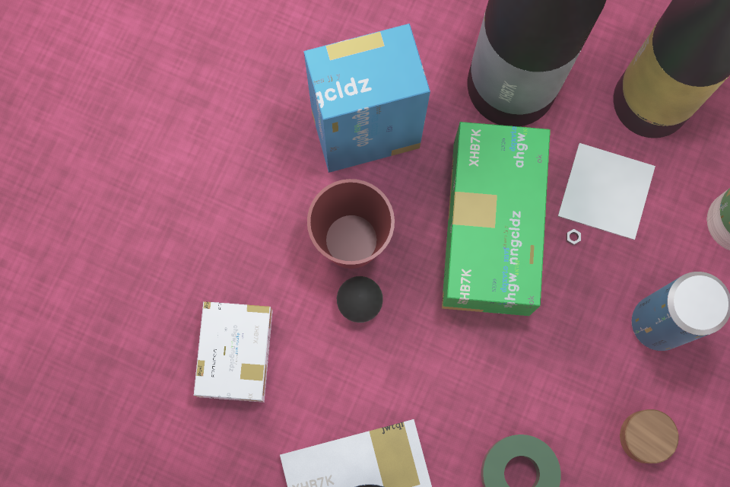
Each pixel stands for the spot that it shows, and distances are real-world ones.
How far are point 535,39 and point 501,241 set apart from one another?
7.97 inches

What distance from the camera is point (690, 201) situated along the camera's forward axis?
42.57 inches

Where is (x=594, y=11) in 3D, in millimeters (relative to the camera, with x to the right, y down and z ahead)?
(175, -177, 863)

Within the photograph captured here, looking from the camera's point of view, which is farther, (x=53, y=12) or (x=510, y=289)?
(x=53, y=12)

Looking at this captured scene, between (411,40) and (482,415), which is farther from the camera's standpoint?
(482,415)

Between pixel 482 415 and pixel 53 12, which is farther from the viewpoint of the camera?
pixel 53 12

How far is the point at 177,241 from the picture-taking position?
3.515 feet

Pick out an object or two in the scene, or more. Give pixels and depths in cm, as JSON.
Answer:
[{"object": "ball", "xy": [360, 299], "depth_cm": 101.8}, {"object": "cup", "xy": [350, 222], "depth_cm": 107.2}]

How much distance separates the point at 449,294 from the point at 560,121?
0.224 m

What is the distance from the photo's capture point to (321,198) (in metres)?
0.999

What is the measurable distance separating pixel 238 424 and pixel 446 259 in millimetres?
245

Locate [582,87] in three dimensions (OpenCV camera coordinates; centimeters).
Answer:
(21.2, -15.2, 110.3)

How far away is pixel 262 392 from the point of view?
1.018 metres

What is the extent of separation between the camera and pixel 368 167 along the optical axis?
1086 millimetres

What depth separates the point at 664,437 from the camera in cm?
101.4

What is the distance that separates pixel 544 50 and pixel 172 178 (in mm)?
389

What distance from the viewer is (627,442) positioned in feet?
3.325

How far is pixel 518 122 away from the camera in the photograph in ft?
3.541
